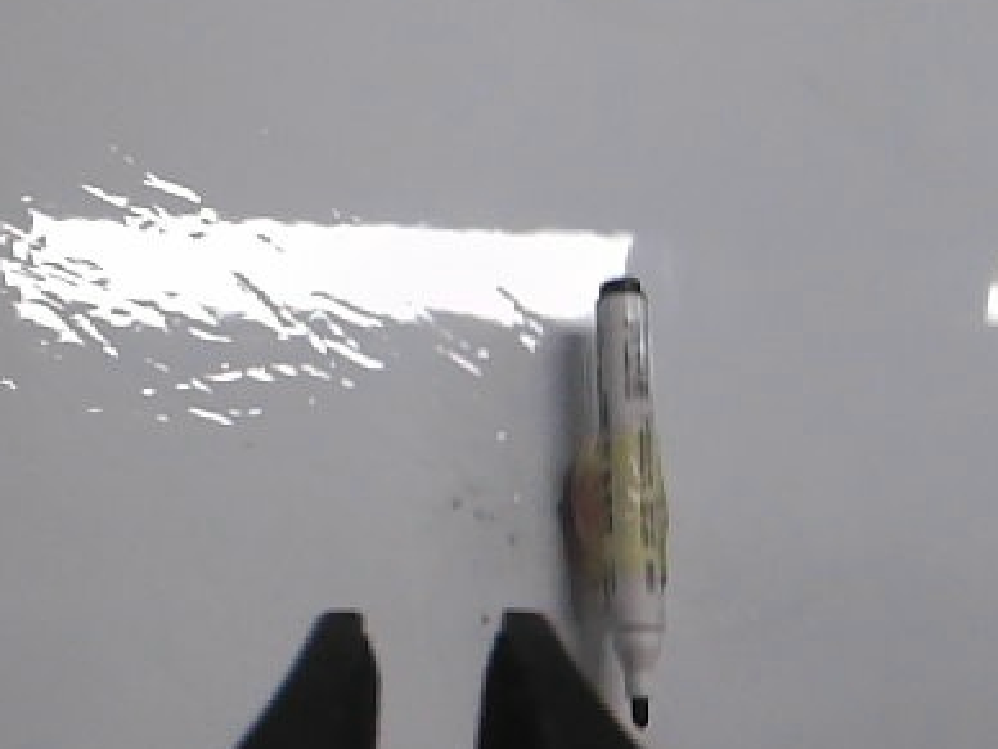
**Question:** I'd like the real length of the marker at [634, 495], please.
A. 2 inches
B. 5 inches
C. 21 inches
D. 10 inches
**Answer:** B. 5 inches

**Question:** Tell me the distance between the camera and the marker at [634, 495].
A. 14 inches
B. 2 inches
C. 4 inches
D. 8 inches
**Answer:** A. 14 inches

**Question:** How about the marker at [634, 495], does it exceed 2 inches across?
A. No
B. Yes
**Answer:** A. No

